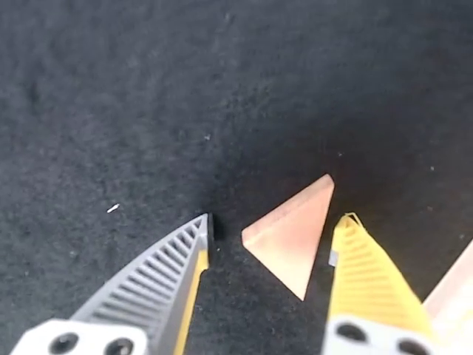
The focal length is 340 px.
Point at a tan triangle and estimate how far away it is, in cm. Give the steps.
Pixel: (290, 235)
Endpoints: (256, 221), (319, 238)
Span in the image = √((319 − 256)² + (238 − 221)²) = 65 px
Actual span ≈ 2.2 cm
Depth = focal length × actual span / span in the image = 340 × 2.2 / 65 = 11.5 cm
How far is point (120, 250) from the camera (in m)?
0.116
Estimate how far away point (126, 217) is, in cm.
11.0
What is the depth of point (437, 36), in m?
0.083
